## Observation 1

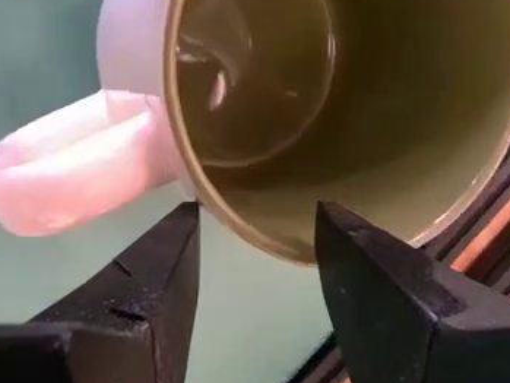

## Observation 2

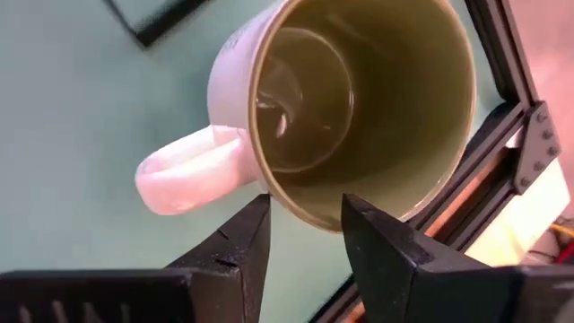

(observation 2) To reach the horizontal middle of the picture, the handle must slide right.
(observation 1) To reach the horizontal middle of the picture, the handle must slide right.
